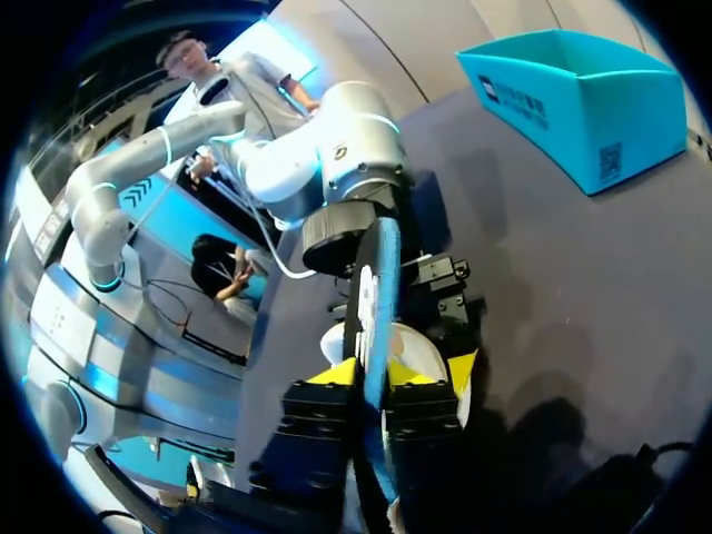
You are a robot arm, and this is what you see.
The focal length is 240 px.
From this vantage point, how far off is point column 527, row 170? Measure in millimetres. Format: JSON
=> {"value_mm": 242}
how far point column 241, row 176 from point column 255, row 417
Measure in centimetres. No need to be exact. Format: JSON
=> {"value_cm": 47}
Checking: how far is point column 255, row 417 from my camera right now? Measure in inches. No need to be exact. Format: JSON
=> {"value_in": 13}
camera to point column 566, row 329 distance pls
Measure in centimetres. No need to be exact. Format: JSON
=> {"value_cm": 14}
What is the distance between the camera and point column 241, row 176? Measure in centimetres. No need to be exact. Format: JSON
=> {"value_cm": 40}
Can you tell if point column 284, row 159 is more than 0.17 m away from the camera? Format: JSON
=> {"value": true}
